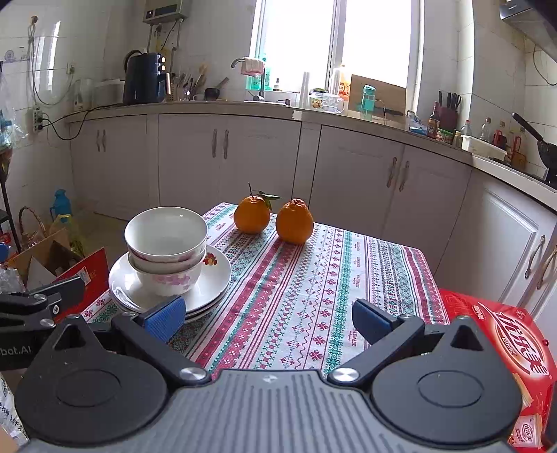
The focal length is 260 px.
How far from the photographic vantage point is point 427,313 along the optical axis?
39.8 centimetres

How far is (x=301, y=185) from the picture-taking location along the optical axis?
120.3 centimetres

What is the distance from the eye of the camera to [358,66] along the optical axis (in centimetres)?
135.1

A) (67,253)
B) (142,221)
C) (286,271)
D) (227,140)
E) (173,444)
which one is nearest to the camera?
(173,444)

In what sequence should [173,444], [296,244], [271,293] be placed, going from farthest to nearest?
[296,244] → [271,293] → [173,444]

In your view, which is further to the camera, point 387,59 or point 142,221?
point 387,59

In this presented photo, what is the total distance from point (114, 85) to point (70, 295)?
1.714 metres

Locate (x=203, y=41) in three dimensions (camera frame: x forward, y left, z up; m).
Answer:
(1.368, 0.459, 1.362)

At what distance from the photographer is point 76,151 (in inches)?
55.10

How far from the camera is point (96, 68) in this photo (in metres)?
1.343

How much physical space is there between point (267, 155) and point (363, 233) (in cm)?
60.0

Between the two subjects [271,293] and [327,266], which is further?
[327,266]

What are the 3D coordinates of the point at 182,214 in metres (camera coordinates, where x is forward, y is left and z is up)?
(0.366, 0.128, 0.036)

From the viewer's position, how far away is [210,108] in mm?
1101

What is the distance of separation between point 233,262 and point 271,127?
0.841 m

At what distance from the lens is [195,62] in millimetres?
1443

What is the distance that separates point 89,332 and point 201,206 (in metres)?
1.362

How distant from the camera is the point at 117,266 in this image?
13.61 inches

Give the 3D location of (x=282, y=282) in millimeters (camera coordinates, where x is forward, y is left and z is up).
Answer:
(445, -23, -74)

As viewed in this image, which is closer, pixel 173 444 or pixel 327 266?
pixel 173 444

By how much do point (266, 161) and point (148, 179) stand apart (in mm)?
721

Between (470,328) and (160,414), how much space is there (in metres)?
0.097

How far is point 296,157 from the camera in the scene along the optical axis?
1.148 meters
